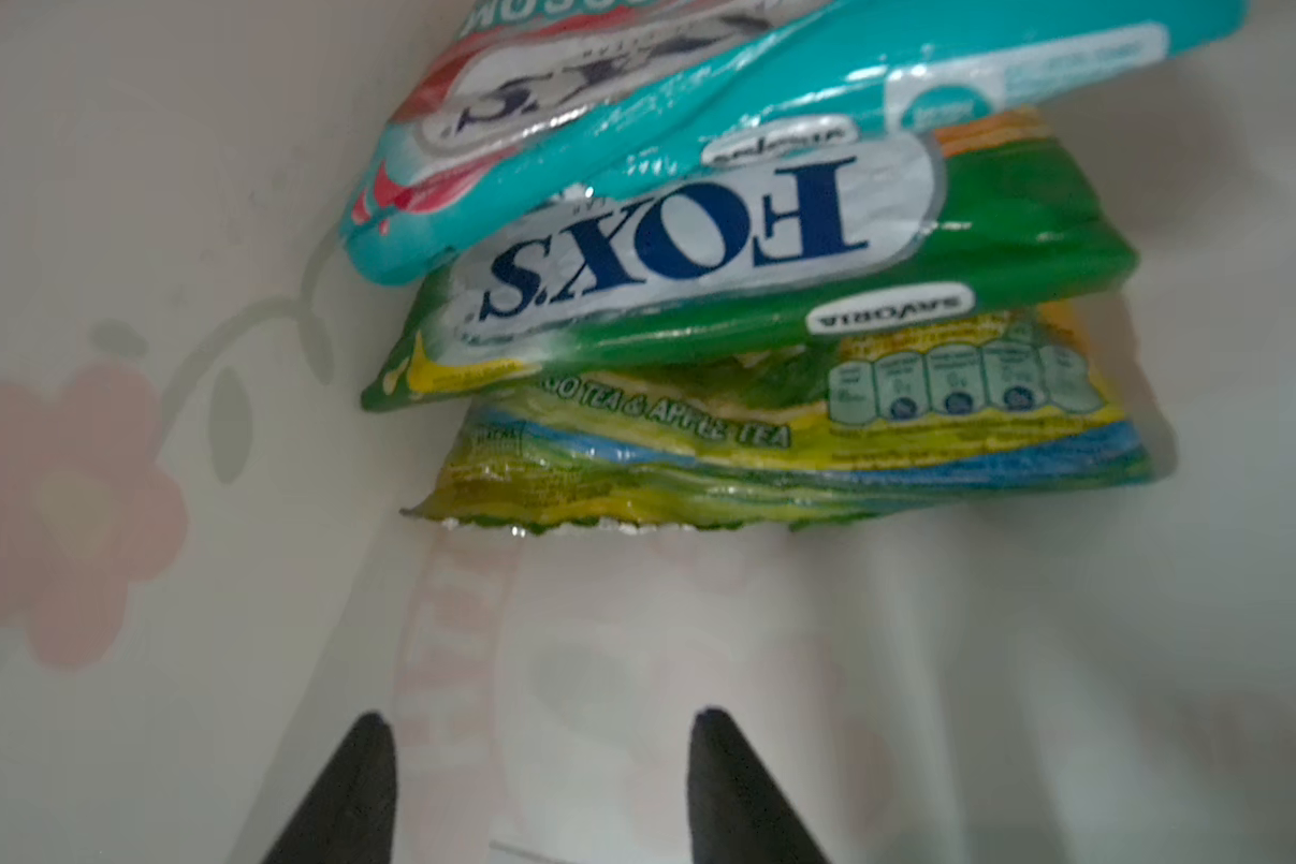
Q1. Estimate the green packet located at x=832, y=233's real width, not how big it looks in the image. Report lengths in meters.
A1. Probably around 0.034 m.

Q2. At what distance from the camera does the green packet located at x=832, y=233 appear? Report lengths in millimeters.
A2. I'd estimate 116 mm.

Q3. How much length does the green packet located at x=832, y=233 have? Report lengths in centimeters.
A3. I'd guess 12.3 cm.

